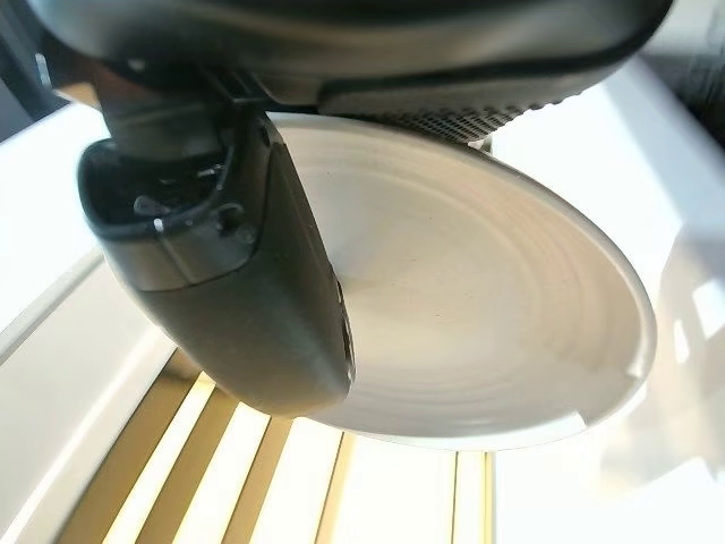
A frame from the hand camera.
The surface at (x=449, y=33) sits 4.3 cm from the camera.
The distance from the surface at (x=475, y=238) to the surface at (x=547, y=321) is 5.0 cm.
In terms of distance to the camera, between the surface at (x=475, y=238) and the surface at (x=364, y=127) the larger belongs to the surface at (x=475, y=238).
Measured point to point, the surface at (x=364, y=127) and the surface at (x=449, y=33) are 3.3 cm apart.
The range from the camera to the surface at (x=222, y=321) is 6.0 cm.
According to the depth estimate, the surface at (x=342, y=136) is 7.9 cm from the camera.
